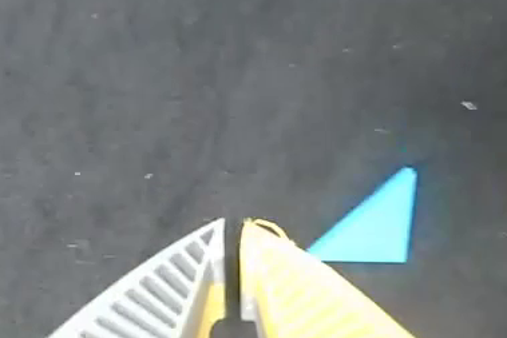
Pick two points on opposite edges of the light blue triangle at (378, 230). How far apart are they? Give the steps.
Real span: about 2.6 cm
Endpoints: (357, 206), (405, 262)
Apparent span = sqrt((405 - 357)^2 + (262 - 206)^2) = 74 px
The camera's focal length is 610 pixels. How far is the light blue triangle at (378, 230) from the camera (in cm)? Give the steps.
Distance = focal length * real span / apparent span = 610 * 2.6 / 74 = 21.4 cm
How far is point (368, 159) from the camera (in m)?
0.21
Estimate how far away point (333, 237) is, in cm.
21.2
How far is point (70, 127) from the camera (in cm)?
20.6
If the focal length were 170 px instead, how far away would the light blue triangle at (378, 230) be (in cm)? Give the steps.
Distance = focal length * real span / apparent span = 170 * 2.6 / 74 = 6.0 cm
